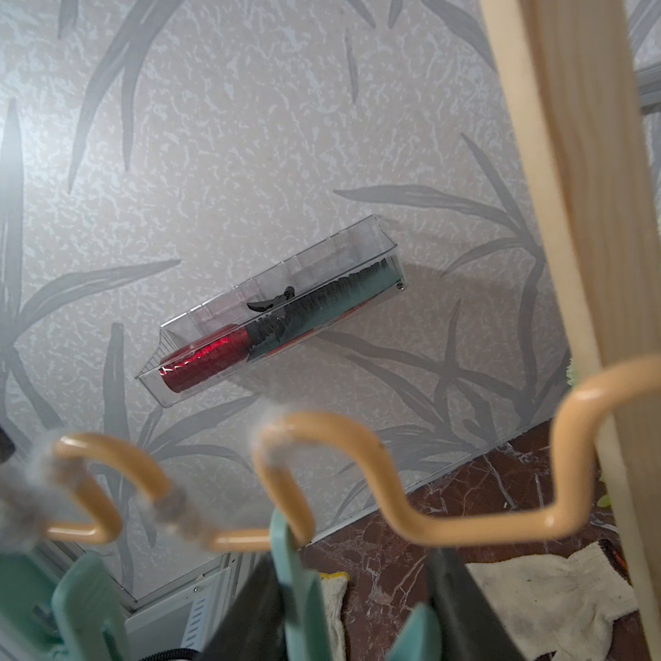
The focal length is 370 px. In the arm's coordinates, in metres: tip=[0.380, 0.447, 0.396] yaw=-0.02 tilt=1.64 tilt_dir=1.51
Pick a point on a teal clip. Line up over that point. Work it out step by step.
Teal clip: at (291, 566)
Where the gripper would land: (359, 544)
Error right in the image ~ -0.010 m
Error up in the image ~ -0.012 m
Image right, in the arm's axes = (cos(yaw), sin(yaw)) = (cos(-0.02), sin(-0.02)) = (1.000, -0.020)
Image up, in the arm's axes = (-sin(yaw), cos(yaw)) = (0.020, 1.000)
Move = error right * image right + error up * image up = -0.010 * (1.000, -0.020) + (-0.012) * (0.020, 1.000) = (-0.010, -0.012) m
Goal = tip + move = (0.380, 0.447) + (-0.010, -0.012) = (0.370, 0.435) m
Distance to move = sqrt((-0.010)**2 + (-0.012)**2) = 0.016 m
Lined up to begin with (within 0.02 m)? 0.016 < 0.02, so yes
